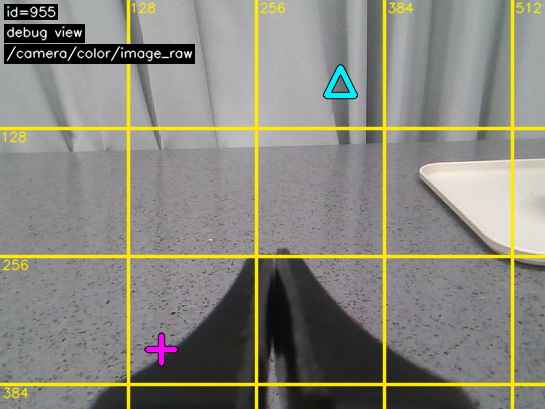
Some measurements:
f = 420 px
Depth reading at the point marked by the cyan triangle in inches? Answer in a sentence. From the look of it, the point marked by the cyan triangle is 25.0 in from the camera.
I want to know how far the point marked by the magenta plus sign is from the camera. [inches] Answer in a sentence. From the look of it, the point marked by the magenta plus sign is 9.2 in from the camera.
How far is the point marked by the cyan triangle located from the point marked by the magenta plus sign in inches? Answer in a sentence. The actual distance between the point marked by the cyan triangle and the point marked by the magenta plus sign is close to 19.7 in.
